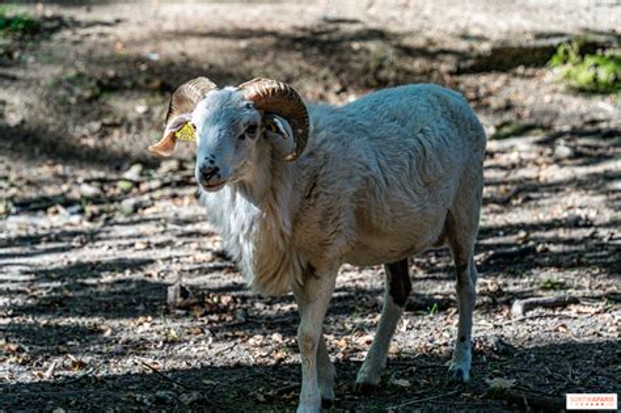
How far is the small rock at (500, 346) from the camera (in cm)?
1442.2
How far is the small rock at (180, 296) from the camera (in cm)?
1654.7
